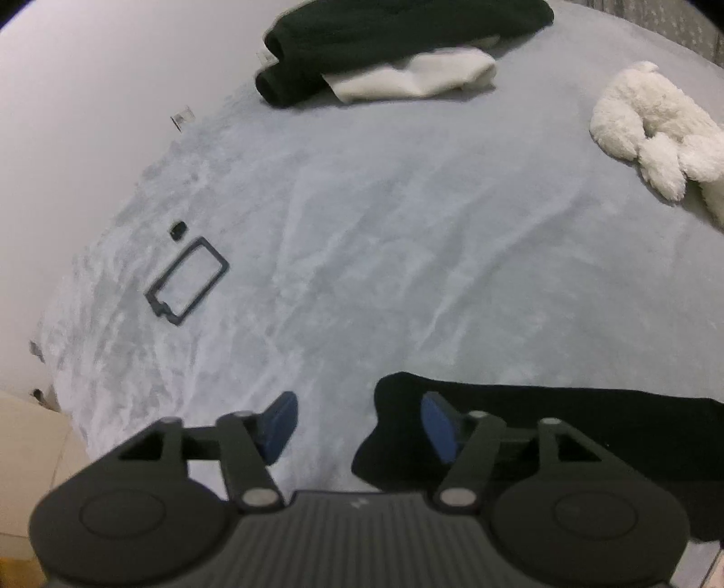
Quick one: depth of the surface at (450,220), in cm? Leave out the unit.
30.6
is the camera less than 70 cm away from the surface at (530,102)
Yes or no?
yes
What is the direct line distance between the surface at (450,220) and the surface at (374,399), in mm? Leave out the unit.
180
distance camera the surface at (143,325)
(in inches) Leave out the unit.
14.5
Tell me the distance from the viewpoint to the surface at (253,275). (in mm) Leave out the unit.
346
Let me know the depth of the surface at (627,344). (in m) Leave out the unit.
0.214
